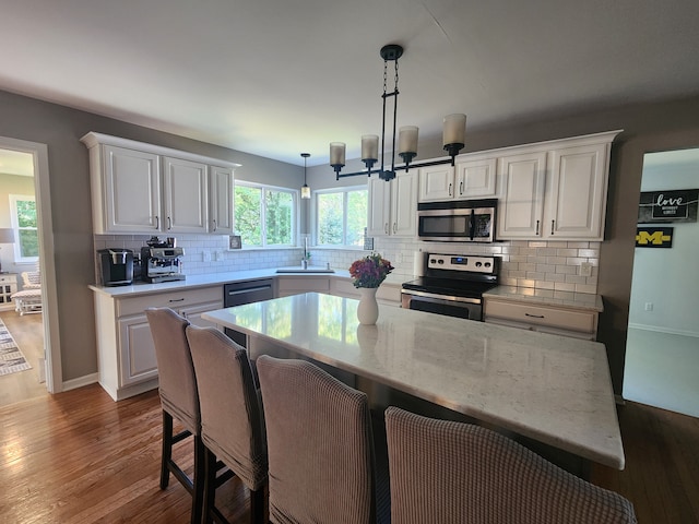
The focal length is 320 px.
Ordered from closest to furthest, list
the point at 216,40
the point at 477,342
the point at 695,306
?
the point at 477,342
the point at 216,40
the point at 695,306

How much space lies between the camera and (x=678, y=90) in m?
2.23

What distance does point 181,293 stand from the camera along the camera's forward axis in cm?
290

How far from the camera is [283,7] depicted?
1479 mm

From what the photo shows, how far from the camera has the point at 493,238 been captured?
2973 mm

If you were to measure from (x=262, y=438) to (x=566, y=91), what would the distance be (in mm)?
2871

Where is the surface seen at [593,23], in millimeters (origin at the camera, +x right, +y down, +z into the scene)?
(1178, -1152, 1551)

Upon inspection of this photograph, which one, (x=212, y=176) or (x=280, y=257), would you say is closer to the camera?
(x=212, y=176)

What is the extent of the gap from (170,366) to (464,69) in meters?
2.38

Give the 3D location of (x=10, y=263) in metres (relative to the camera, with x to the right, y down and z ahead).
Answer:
(-6.25, 0.03, 5.92)

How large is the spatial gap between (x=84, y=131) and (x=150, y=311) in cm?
223

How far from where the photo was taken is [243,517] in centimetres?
162

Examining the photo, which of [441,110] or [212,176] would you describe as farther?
[212,176]

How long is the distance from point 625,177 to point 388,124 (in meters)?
2.00

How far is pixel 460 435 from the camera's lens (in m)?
0.67

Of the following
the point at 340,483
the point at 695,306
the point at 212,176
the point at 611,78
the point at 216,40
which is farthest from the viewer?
the point at 695,306

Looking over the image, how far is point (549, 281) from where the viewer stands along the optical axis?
2.93 metres

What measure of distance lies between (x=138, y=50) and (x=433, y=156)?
271 centimetres

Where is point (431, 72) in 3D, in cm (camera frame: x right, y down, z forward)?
(53, -121, 206)

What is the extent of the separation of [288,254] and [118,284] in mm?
2314

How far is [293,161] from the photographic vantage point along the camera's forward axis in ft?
14.7

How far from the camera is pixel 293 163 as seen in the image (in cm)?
461
